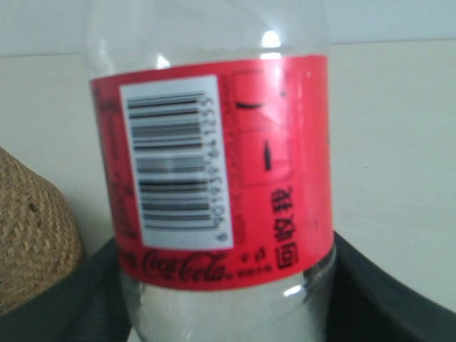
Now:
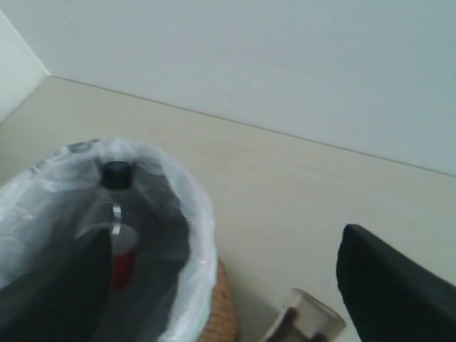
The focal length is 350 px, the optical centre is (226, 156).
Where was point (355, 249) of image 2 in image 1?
on the gripper
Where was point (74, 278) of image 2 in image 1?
on the gripper
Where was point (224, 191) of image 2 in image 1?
[69, 125]
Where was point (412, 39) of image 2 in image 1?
out of view
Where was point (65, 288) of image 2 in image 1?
on the gripper
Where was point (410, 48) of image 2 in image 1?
out of view
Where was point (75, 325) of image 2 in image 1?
on the gripper
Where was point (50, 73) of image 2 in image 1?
out of view
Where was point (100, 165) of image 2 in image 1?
out of view
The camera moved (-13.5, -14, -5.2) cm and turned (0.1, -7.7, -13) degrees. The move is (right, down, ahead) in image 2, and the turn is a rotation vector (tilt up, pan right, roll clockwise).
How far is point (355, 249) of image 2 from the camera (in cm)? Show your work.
Match in image 1: it moves with the camera, so can't triangulate
Estimated depth ≈ 10.6 cm
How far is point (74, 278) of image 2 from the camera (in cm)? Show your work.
Match in image 1: it moves with the camera, so can't triangulate
Estimated depth ≈ 9.2 cm
